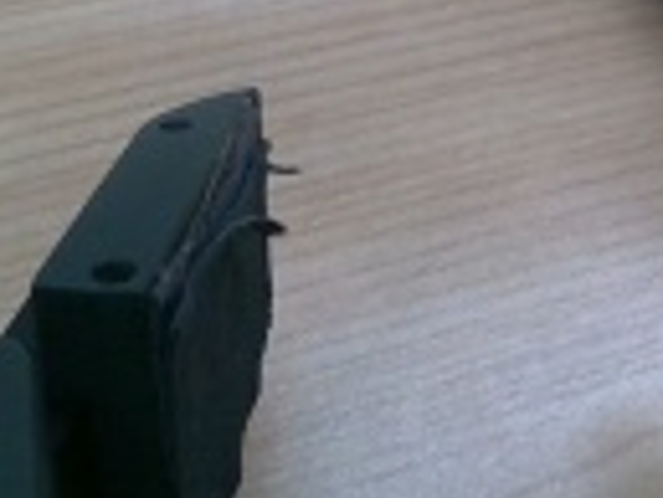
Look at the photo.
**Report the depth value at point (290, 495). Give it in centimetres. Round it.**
Depth: 12 cm.

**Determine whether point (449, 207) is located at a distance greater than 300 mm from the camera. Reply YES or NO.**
NO

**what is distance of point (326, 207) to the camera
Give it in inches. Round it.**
The depth is 5 in.

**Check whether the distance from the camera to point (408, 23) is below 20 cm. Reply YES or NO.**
YES

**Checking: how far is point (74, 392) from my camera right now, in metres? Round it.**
Around 0.07 m.

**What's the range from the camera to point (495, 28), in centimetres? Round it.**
Somewhere near 15 cm.

